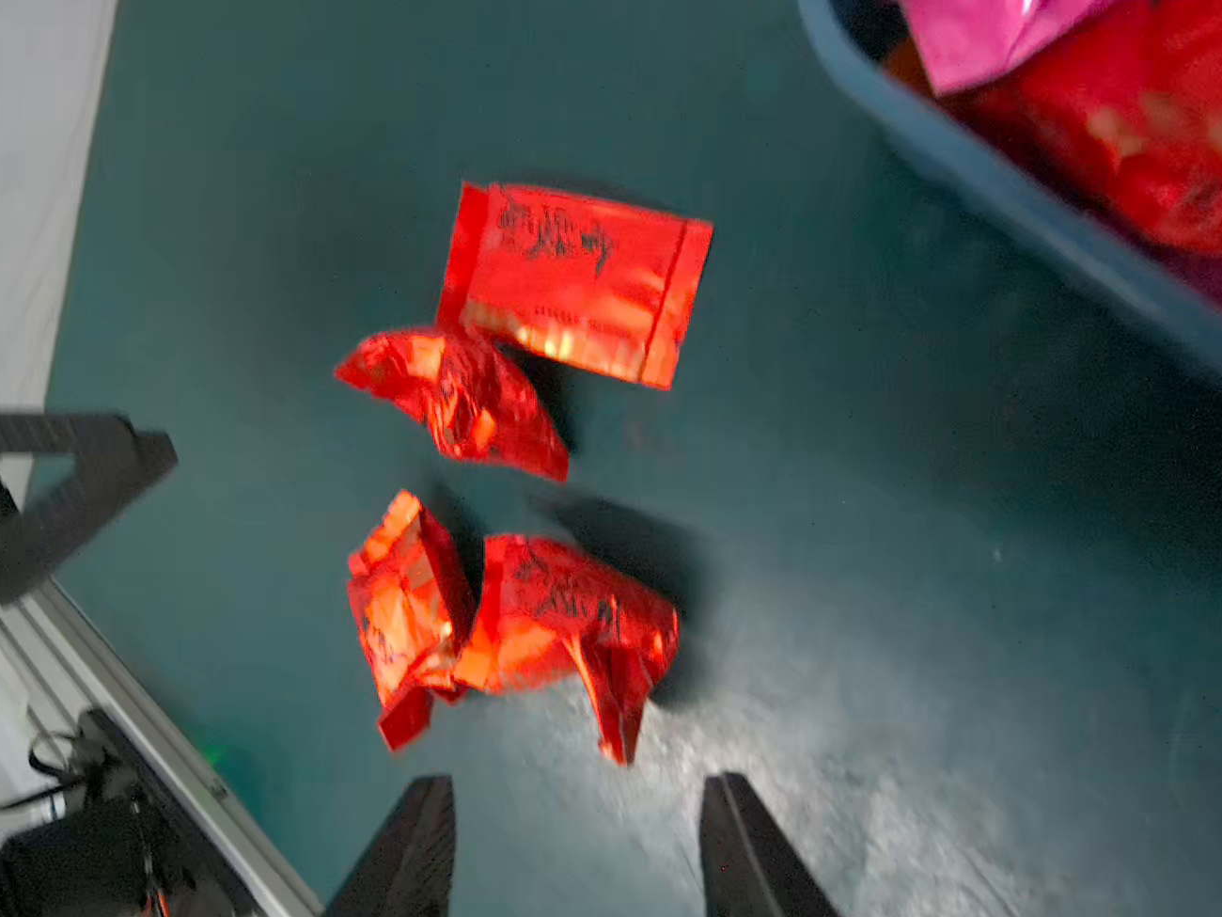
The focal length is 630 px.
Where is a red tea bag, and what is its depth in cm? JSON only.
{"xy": [439, 373], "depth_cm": 21.9}
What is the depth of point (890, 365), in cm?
19.2
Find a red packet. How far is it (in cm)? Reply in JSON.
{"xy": [571, 276], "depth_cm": 23.1}
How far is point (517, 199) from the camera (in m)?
0.241
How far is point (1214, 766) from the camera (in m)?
0.150
